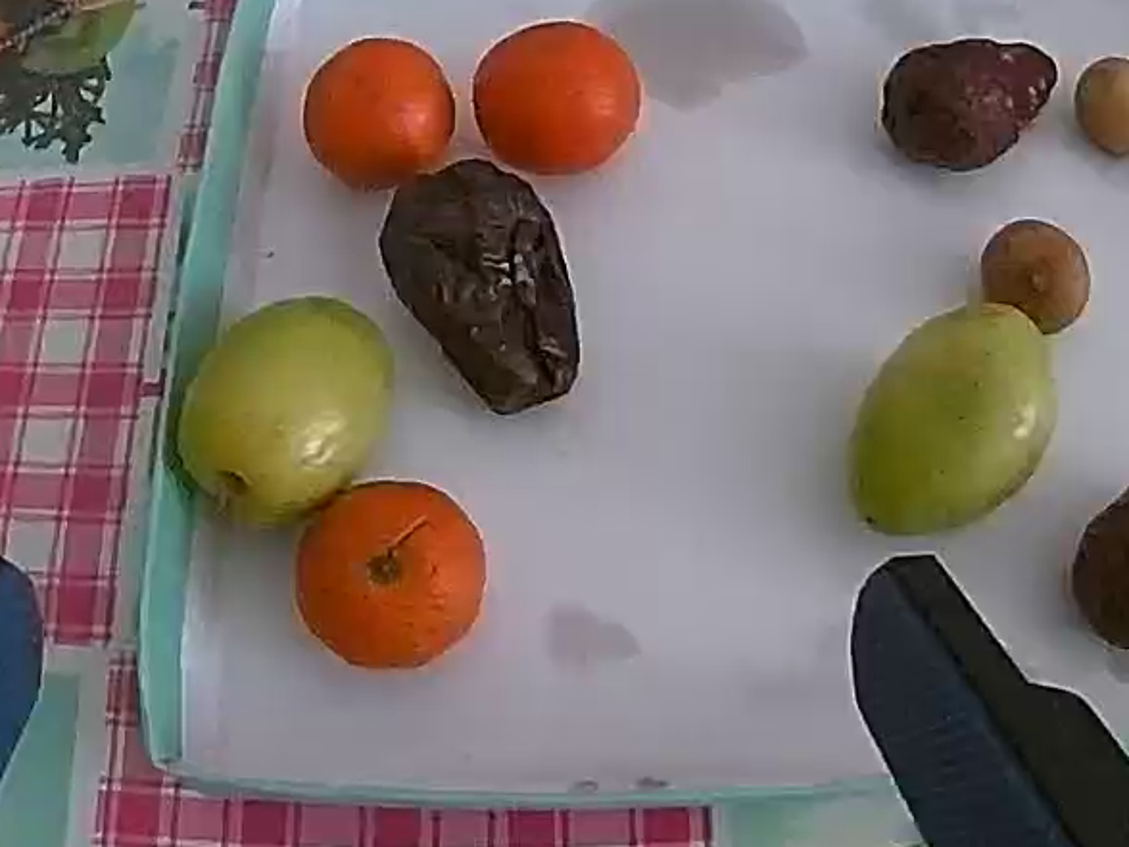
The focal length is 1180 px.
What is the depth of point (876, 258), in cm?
26.5
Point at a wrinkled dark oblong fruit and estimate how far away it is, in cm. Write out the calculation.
Position in the image: (469, 246)
Opposite edges: (440, 170), (529, 405)
Size in the image = √((529 - 440)² + (405 - 170)²) = 251 px
True size ≈ 5.3 cm
Depth = focal length × true size / size in the image = 1180 × 5.3 / 251 = 24.9 cm
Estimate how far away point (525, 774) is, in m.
0.211
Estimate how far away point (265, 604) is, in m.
0.232
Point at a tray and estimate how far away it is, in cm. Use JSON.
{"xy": [672, 542], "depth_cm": 23.3}
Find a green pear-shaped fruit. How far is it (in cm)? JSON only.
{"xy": [949, 438], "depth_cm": 20.6}
